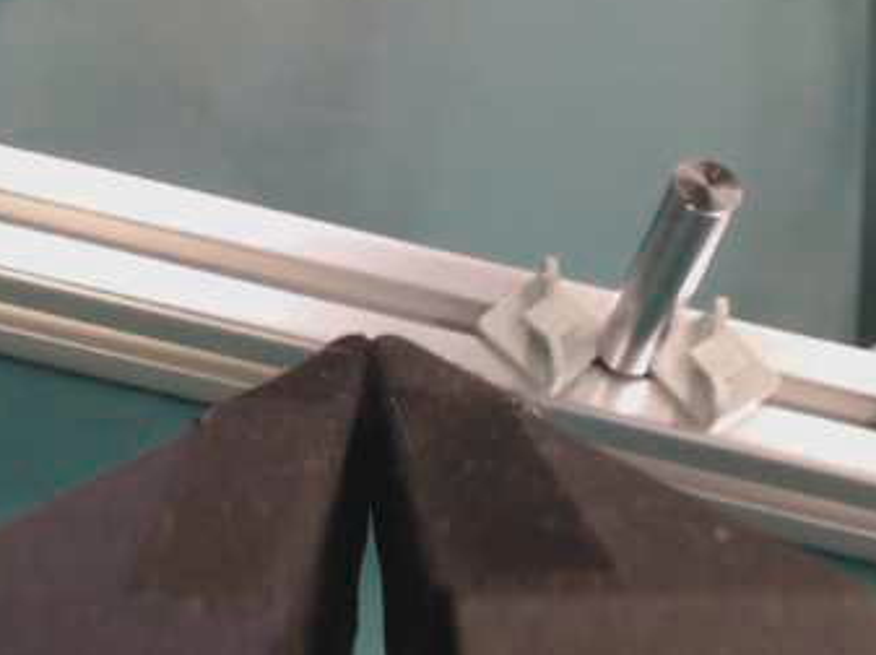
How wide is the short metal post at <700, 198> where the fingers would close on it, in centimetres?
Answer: Around 1.2 cm, I'd say.
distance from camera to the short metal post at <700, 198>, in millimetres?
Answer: Estimated at 277 mm.
